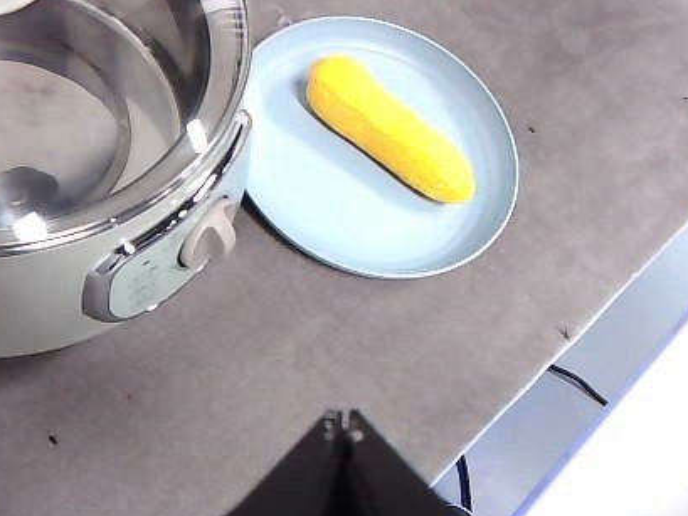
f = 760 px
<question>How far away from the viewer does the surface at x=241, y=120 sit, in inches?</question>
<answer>14.5</answer>
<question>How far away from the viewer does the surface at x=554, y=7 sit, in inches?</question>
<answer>24.8</answer>
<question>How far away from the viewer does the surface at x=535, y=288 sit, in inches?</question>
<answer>20.0</answer>
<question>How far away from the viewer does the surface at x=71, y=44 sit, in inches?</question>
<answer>16.9</answer>
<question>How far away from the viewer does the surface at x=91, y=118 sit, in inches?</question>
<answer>17.2</answer>
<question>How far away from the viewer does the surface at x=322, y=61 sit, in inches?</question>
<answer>19.8</answer>
